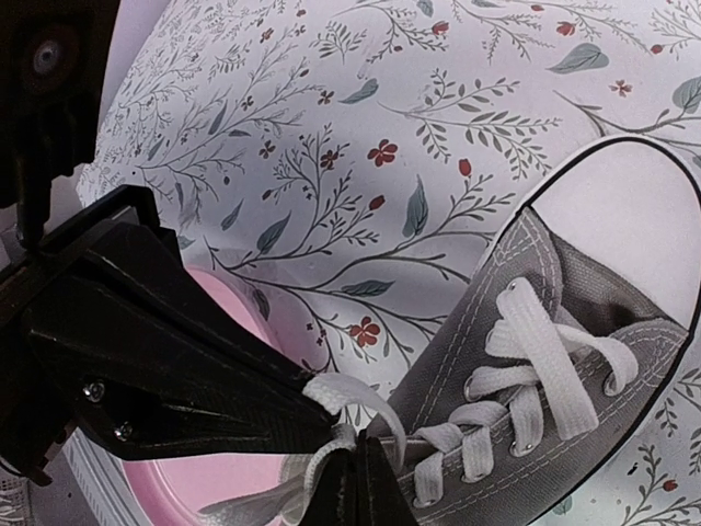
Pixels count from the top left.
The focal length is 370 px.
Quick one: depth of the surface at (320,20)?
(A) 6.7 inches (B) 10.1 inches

B

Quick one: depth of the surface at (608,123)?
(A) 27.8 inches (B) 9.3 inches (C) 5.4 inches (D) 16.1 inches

C

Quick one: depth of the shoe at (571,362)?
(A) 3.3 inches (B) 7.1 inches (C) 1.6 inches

A

